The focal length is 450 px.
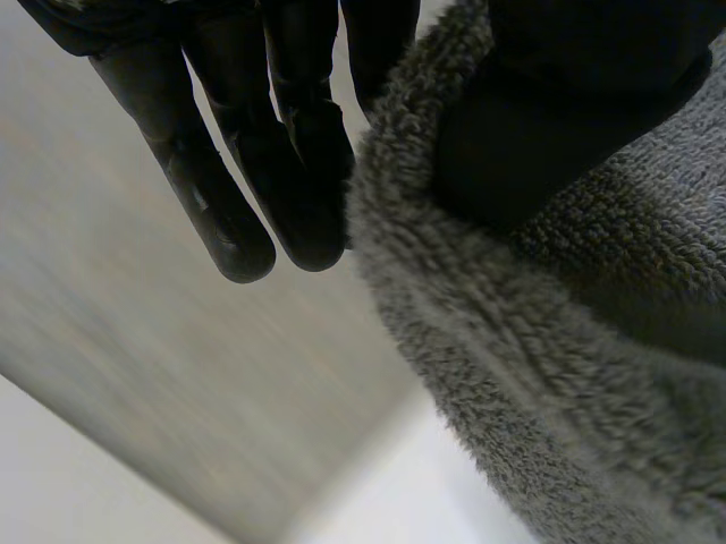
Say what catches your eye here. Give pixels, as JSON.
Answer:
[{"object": "towel", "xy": [567, 339]}]

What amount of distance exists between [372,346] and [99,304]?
0.330 meters

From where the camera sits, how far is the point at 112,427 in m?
0.544

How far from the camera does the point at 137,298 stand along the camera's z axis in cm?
52.4

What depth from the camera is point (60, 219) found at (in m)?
0.503

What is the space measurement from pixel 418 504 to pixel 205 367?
294 millimetres

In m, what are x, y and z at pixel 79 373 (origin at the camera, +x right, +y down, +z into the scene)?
(-0.341, 0.118, 0.530)

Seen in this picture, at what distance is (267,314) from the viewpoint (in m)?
0.545

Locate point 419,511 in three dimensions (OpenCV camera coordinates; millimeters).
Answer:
(58, 251, 470)

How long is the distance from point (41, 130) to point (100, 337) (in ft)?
0.789

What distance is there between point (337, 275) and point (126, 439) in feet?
1.090

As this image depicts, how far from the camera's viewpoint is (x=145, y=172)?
506 millimetres

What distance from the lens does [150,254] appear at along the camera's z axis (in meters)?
0.518

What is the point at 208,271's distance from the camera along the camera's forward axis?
0.530 meters

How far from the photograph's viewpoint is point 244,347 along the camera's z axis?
1.794ft
